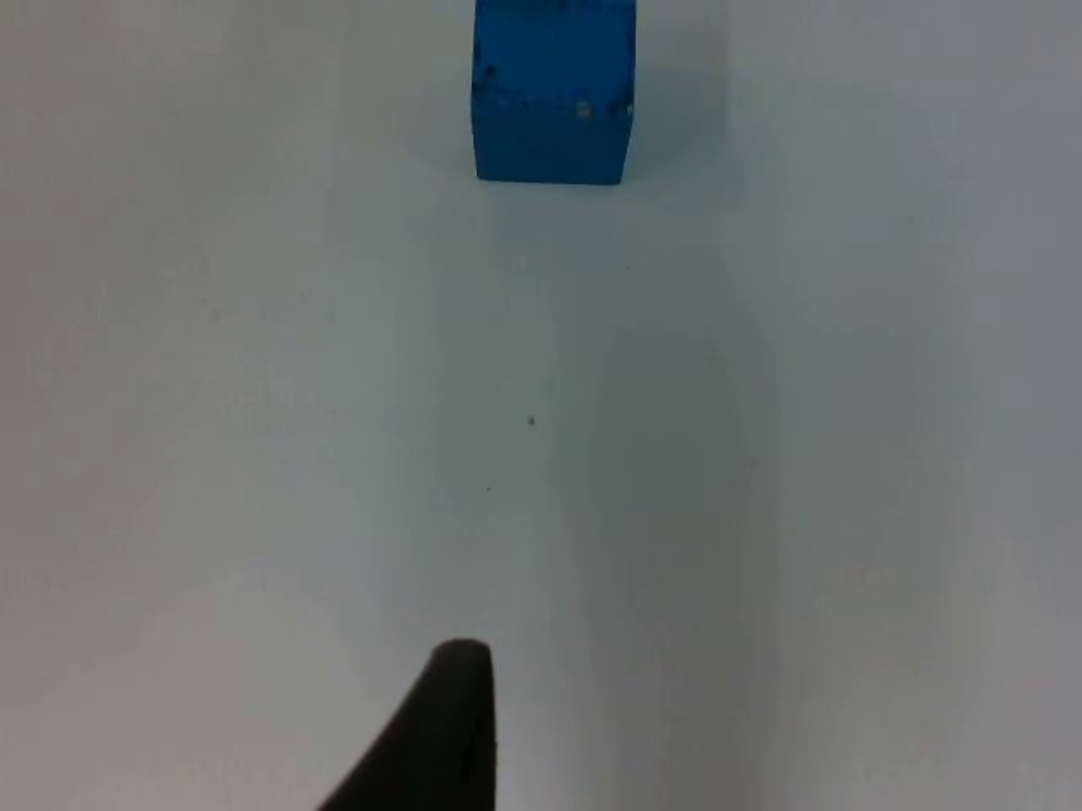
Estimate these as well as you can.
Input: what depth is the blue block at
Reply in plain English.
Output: Its depth is about 317 mm.
